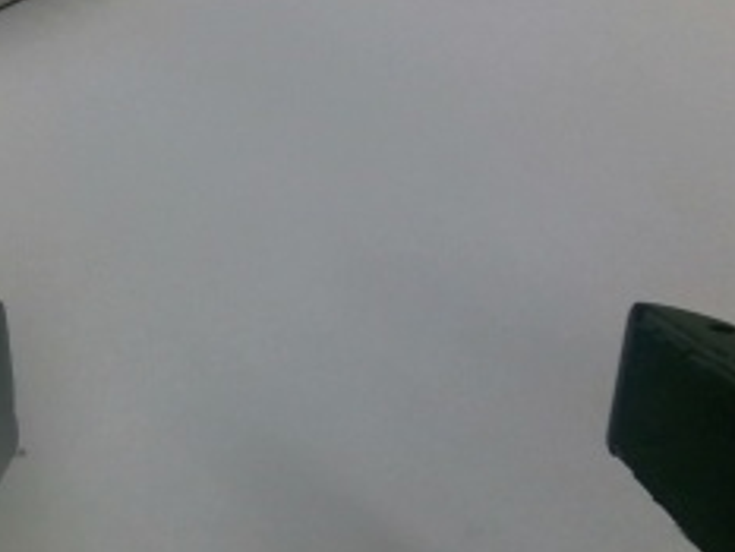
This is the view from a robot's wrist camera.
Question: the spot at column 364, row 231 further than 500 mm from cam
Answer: No

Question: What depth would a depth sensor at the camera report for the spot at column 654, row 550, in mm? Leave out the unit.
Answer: 154

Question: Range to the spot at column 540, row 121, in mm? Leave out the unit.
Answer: 262

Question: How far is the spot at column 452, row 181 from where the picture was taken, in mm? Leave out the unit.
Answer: 239

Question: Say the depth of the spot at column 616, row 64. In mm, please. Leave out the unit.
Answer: 289

